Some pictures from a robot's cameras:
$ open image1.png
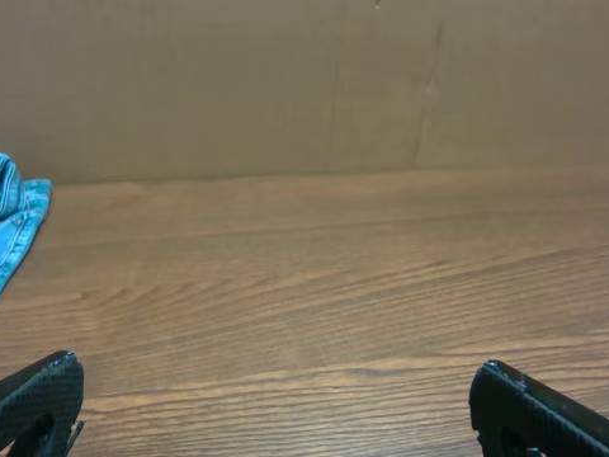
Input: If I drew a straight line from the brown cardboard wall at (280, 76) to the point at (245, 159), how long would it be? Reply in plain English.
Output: Somewhere around 0.126 m.
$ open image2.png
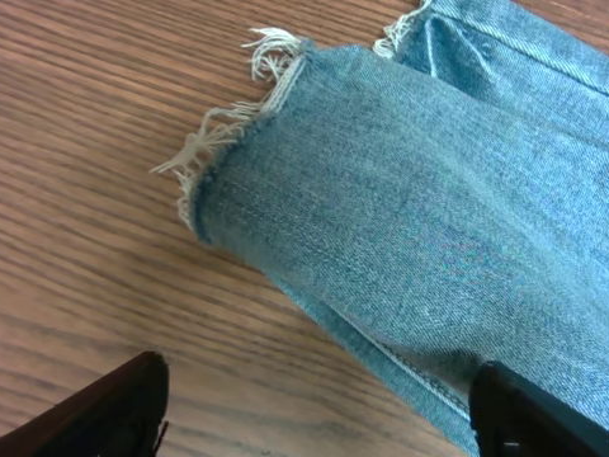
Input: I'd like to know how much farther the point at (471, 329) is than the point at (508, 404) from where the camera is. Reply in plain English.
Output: It's 0.045 m deeper.
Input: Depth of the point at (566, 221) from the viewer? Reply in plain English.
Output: Roughly 0.135 m.
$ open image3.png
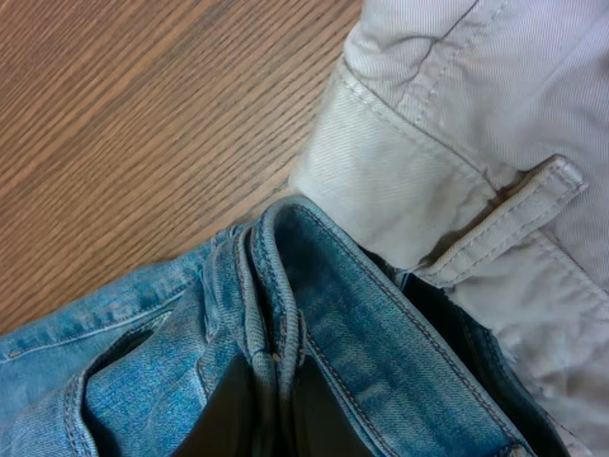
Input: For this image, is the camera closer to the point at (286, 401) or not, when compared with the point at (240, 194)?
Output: yep
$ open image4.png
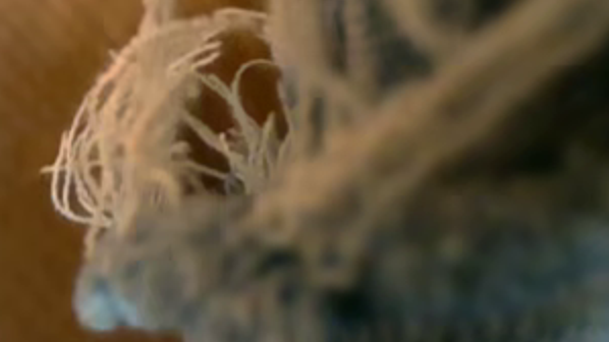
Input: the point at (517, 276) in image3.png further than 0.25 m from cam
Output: nope
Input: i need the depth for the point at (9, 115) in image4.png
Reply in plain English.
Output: It's roughly 0.080 m from the lens.
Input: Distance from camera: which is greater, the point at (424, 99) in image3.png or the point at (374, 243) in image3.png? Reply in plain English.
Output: Looks like the point at (374, 243) in image3.png.
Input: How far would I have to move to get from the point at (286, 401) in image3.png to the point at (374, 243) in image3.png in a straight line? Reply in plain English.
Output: Around 0.064 m.
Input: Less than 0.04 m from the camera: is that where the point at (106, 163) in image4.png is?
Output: nope
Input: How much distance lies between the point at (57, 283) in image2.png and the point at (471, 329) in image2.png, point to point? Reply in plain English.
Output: That's roughly 0.144 m.
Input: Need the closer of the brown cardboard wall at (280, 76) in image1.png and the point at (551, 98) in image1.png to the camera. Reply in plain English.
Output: The brown cardboard wall at (280, 76) in image1.png is the nearer one.
